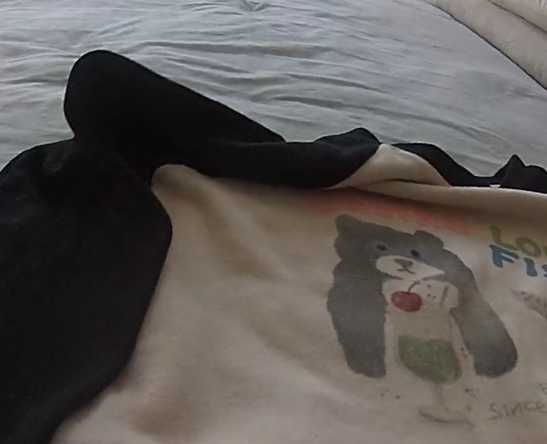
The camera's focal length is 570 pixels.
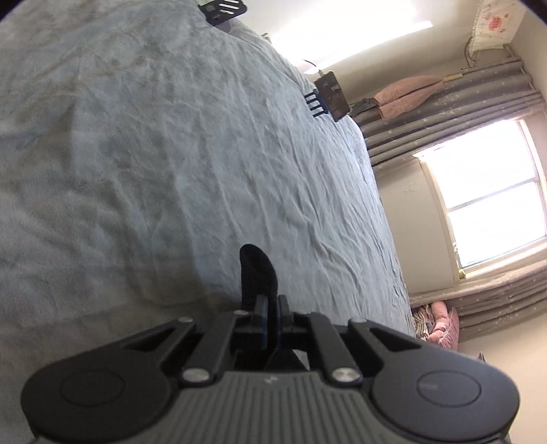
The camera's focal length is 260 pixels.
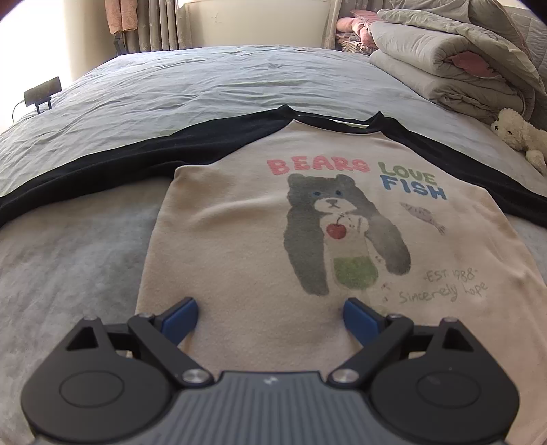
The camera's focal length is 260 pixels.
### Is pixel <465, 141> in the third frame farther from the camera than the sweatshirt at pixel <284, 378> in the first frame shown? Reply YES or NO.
YES

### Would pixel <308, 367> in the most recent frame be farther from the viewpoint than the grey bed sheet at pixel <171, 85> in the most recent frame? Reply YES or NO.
NO

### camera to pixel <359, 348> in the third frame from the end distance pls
around 24.0cm

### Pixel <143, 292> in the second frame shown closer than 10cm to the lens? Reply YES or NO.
NO

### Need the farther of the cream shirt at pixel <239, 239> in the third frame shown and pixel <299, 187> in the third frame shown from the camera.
pixel <299, 187> in the third frame shown

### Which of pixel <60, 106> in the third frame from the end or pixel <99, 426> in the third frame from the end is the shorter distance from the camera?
pixel <99, 426> in the third frame from the end

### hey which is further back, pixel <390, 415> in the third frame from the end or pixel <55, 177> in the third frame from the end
pixel <55, 177> in the third frame from the end

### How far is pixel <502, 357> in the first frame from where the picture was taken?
around 25.4cm

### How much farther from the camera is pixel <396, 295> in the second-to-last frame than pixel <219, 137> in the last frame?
72.3cm

